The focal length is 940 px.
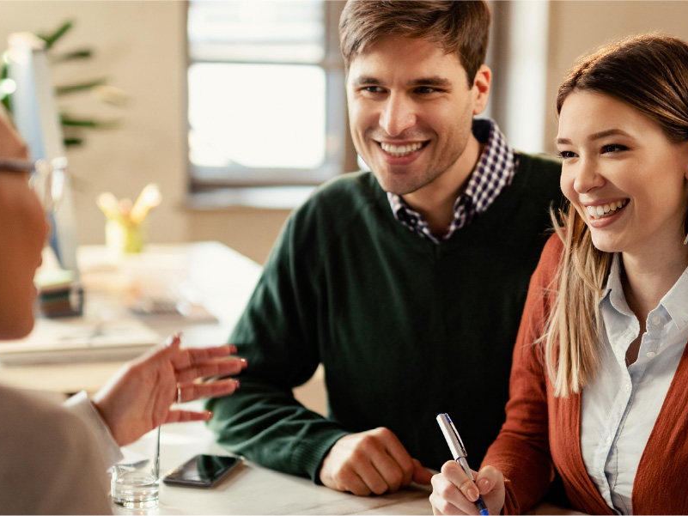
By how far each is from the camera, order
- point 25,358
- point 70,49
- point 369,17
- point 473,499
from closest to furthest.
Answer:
1. point 473,499
2. point 369,17
3. point 25,358
4. point 70,49

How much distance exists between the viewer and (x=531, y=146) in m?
4.89

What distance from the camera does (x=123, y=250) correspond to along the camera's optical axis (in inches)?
135

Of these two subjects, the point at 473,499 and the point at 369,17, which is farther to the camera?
the point at 369,17

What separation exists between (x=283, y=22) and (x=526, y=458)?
3813 mm

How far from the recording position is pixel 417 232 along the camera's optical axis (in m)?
1.67

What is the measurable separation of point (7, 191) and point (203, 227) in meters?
4.02

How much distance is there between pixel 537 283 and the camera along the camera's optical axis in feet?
4.88

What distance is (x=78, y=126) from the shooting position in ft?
13.7

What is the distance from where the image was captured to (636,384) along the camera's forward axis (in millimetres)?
1298

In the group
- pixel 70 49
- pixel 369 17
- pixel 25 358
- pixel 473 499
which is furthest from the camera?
pixel 70 49

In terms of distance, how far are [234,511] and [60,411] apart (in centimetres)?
64

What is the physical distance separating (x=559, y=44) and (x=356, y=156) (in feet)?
3.90

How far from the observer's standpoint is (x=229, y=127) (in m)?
4.92

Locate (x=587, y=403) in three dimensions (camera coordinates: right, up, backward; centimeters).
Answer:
(35, -21, -135)

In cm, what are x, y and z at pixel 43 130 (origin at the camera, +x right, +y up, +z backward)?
(-74, 31, -238)

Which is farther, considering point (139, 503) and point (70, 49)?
point (70, 49)

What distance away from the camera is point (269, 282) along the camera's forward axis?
5.71ft

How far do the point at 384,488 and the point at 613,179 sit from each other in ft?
1.79

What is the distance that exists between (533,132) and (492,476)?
385 centimetres

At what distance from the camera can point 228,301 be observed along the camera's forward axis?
2.74 m

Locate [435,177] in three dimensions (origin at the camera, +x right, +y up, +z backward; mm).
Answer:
(160, 141, -1638)

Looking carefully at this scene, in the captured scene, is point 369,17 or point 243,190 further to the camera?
point 243,190
